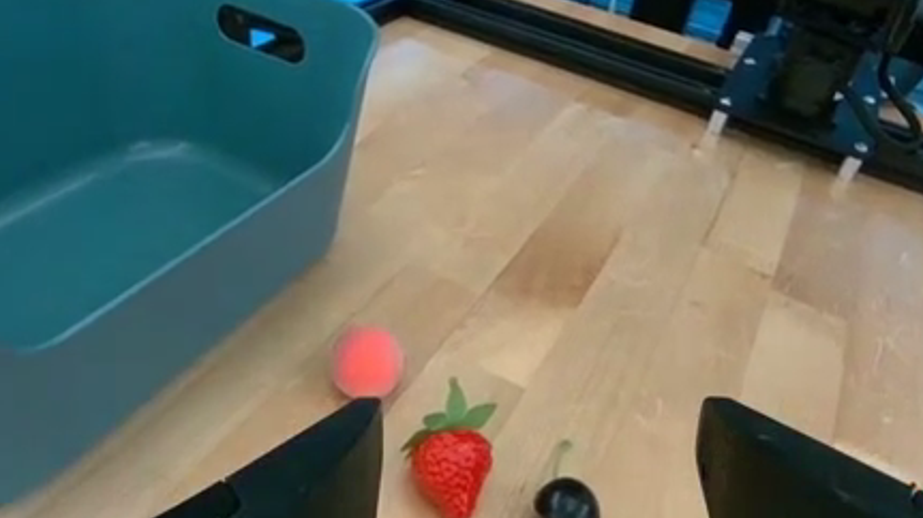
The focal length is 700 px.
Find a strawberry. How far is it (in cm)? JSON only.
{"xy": [446, 448], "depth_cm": 26.8}
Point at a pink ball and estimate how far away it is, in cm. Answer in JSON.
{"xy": [369, 360], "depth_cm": 30.4}
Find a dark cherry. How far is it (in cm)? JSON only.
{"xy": [566, 499], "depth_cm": 26.6}
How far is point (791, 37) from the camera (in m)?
0.534
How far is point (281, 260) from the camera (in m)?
0.327
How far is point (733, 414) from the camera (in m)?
0.098
